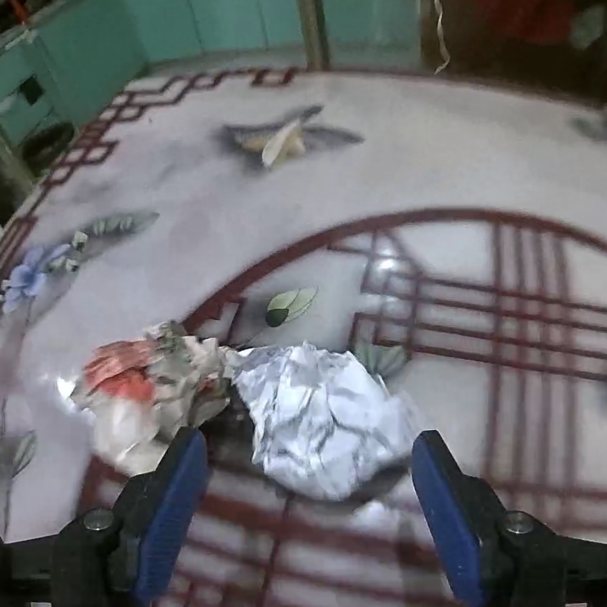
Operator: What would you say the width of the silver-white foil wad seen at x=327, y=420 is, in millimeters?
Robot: 58
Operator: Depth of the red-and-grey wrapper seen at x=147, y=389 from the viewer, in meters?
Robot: 0.161
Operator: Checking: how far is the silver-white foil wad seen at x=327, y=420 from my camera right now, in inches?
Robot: 6.3
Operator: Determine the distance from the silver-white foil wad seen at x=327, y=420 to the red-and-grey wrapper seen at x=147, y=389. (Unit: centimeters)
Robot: 7.2
